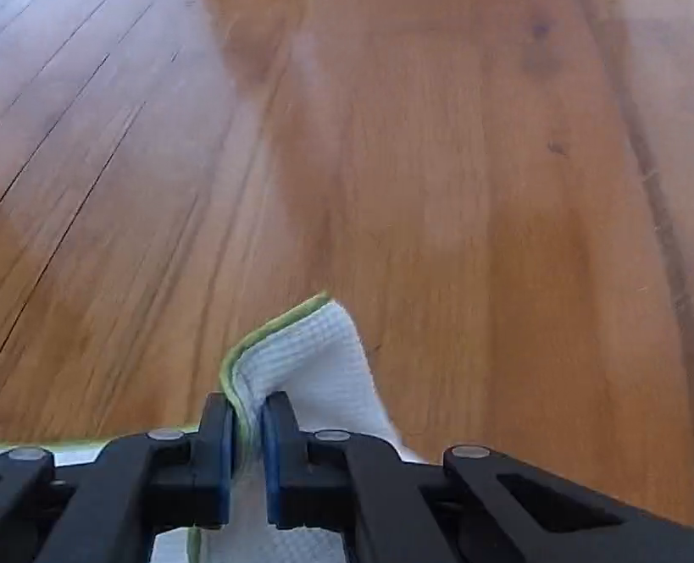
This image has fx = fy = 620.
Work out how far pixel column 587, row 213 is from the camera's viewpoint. Looks like 27.5 centimetres.
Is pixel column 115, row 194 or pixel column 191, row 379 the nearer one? The nearer one is pixel column 191, row 379.
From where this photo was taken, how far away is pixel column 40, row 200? About 36.1 centimetres.
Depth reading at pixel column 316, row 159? Pixel column 316, row 159 sits about 33.3 centimetres away.
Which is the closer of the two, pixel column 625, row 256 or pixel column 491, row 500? Pixel column 491, row 500, I think.
